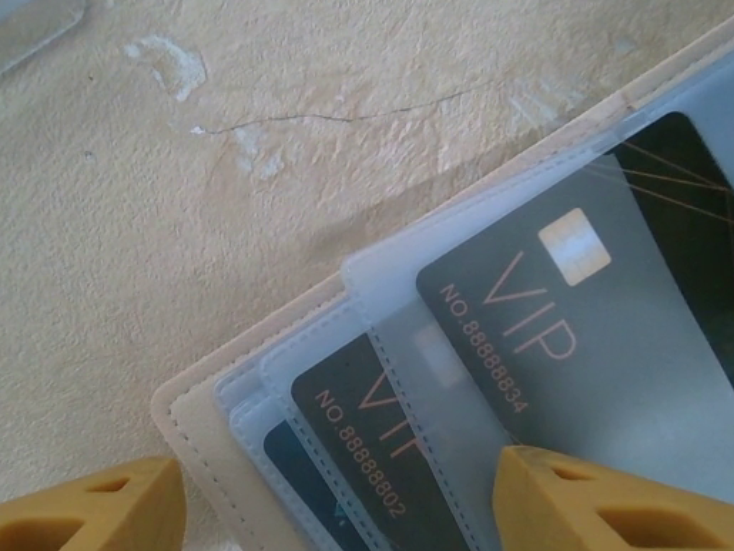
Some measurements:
the point at 101,165 camera depth: 9.9 centimeters
the point at 442,86 camera depth: 10.3 centimeters
the point at 355,413 camera depth: 9.3 centimeters
the point at 176,301 camera depth: 10.2 centimeters
the point at 282,328 camera depth: 10.2 centimeters
the point at 659,383 camera depth: 9.6 centimeters
